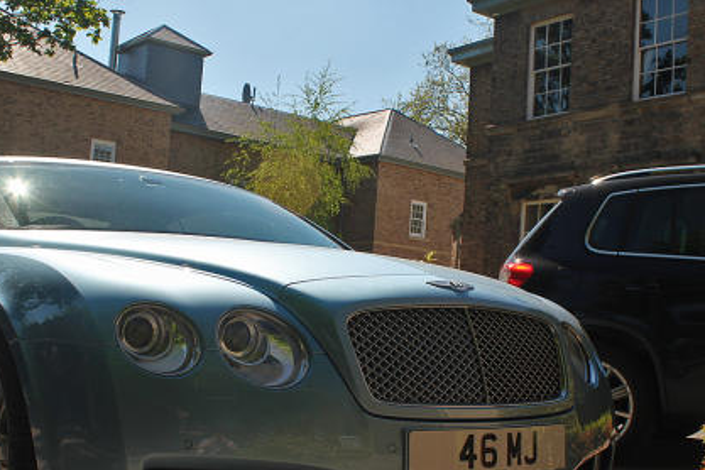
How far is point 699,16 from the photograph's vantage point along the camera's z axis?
14.7 meters

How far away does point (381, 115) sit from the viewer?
38172 mm

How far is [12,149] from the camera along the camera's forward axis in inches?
1096

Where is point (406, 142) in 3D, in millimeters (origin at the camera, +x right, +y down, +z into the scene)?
(2279, -3890, 36706)

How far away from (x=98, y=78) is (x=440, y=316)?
98.4 feet

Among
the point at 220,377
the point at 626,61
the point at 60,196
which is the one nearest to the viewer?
the point at 220,377

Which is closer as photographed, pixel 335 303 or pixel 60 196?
pixel 335 303

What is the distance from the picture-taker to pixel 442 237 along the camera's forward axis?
38.2 m

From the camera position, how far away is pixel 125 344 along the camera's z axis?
2.24 meters

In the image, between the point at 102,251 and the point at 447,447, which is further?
the point at 102,251

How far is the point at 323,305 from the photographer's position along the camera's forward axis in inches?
94.9

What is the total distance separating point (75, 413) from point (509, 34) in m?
16.3

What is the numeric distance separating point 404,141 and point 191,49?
9.82 m

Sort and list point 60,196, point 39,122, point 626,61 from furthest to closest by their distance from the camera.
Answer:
point 39,122 > point 626,61 > point 60,196

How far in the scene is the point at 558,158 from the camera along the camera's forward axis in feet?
53.6

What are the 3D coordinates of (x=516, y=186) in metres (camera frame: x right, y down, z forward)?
(3.21, -0.94, 17.05)

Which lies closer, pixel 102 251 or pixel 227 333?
pixel 227 333

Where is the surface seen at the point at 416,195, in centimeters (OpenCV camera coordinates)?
(272, -167, 3670)

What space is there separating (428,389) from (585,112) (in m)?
14.3

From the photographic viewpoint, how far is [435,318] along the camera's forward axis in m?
2.57

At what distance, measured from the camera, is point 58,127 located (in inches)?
1130

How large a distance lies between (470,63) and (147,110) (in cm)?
1516

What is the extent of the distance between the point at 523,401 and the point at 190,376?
41.7 inches
